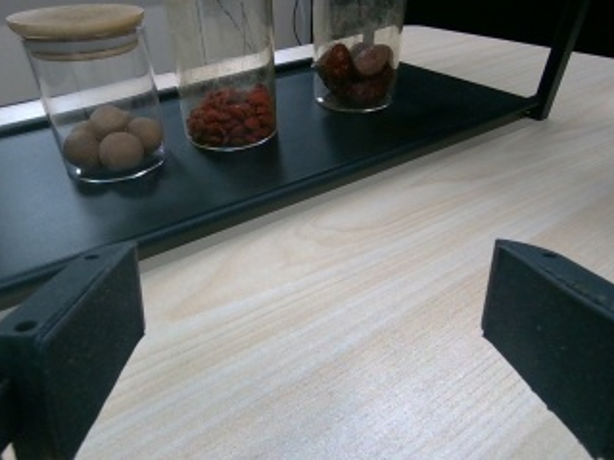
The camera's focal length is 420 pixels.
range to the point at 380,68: 0.306 m
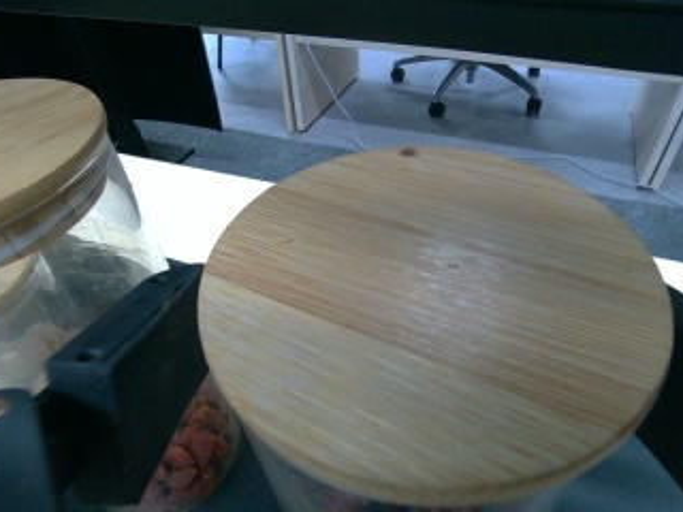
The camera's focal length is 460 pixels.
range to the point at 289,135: 1.753 m
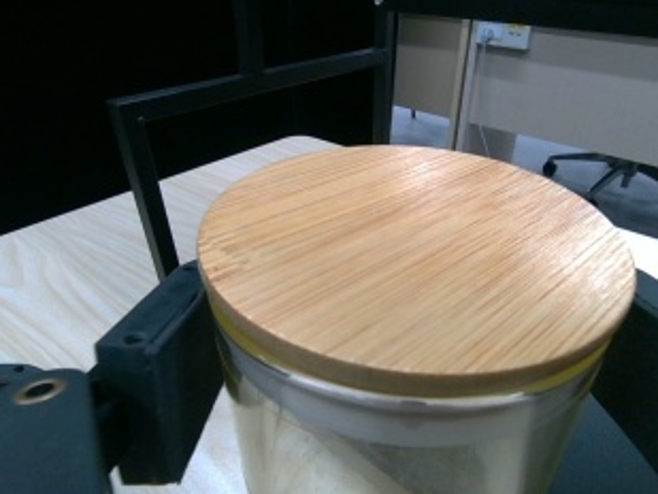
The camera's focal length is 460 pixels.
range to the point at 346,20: 1.391 m
